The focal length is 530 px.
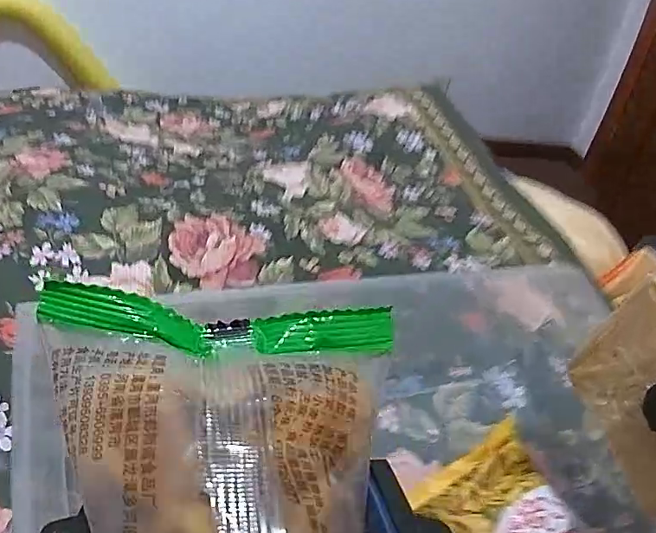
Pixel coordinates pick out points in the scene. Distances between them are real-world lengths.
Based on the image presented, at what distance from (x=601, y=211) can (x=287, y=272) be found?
6.462 feet

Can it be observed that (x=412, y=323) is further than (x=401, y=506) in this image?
Yes

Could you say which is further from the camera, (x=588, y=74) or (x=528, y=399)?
(x=588, y=74)

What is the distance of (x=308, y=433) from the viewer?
0.317 ft

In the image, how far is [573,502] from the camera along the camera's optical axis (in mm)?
236

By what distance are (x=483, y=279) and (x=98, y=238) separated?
0.204 meters

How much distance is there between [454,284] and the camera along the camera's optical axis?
22.0 cm

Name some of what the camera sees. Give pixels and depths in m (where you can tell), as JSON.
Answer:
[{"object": "yellow packet", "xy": [499, 497], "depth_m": 0.203}, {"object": "floral bedspread", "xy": [231, 195], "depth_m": 0.380}, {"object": "green-sealed clear snack bag", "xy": [222, 471]}]

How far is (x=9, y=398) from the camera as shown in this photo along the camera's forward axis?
0.203 m

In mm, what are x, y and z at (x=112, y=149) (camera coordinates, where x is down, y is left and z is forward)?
(-102, 175, 409)

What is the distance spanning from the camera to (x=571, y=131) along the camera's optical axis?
2.093m

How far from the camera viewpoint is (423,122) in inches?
20.67

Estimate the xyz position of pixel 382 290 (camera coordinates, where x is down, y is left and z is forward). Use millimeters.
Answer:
(9, -22, 211)

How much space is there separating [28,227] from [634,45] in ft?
7.217

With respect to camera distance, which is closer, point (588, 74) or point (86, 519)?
point (86, 519)

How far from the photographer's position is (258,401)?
0.316ft

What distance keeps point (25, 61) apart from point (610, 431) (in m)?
1.277

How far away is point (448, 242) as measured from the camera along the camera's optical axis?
384 millimetres
